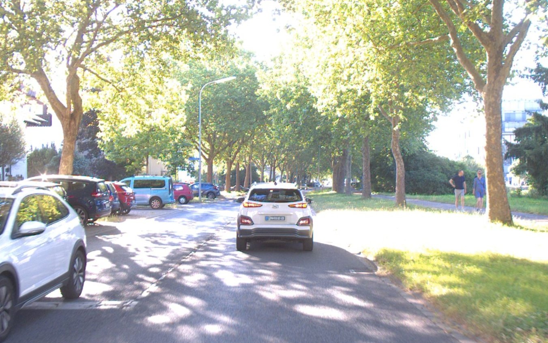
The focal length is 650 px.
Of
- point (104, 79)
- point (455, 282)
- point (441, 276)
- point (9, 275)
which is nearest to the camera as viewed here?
point (9, 275)

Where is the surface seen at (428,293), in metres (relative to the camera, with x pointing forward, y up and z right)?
(8.78, -1.57, 2.08)

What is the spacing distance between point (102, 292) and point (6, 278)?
3025 millimetres

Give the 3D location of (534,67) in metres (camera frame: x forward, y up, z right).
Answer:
(41.66, 6.31, 16.61)

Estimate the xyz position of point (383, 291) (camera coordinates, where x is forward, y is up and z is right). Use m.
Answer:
(9.40, -1.65, 1.58)

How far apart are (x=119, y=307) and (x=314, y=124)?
42749 millimetres

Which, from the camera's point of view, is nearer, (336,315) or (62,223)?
(336,315)

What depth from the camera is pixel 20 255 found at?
693 cm

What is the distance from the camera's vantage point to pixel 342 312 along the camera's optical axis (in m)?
7.96

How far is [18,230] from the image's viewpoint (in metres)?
7.15

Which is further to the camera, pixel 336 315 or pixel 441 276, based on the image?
pixel 441 276

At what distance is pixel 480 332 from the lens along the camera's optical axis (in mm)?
6592

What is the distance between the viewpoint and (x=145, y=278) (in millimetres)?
10865

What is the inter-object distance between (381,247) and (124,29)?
479 inches

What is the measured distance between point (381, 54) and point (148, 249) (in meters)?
13.3

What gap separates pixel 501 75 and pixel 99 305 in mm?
13461

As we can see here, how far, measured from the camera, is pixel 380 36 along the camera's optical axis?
97.6ft

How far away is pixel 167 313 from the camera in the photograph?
7793 mm

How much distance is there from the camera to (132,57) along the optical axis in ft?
85.4

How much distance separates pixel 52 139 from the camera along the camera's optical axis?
199 ft

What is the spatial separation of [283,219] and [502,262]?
16.9 ft

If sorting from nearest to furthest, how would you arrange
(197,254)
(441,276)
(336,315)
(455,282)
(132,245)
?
(336,315)
(455,282)
(441,276)
(197,254)
(132,245)

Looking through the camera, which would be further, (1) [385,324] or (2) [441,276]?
(2) [441,276]
